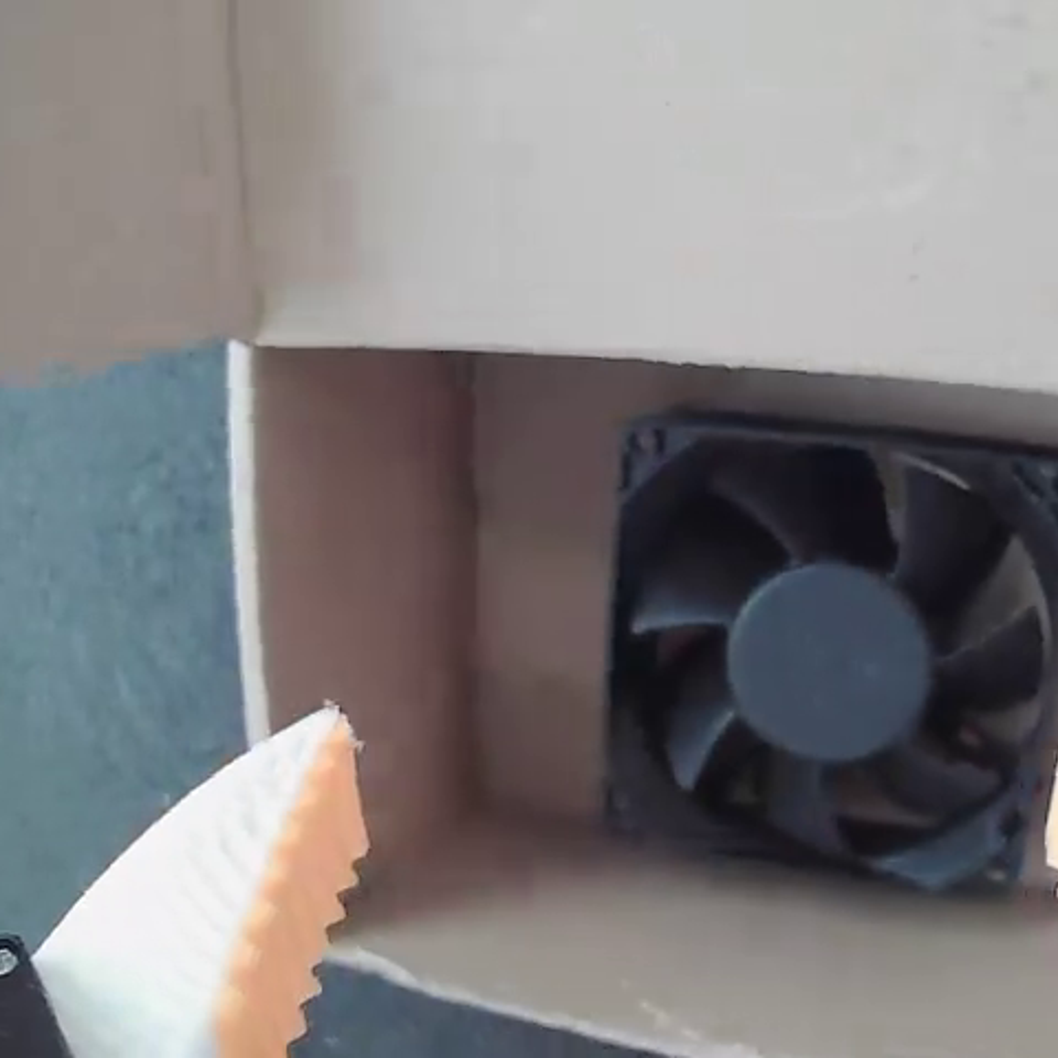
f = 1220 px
Question: Judging by the image, how wide do you think the black cooling fan is, in millimeters? No need to be exact.
Answer: 91 mm

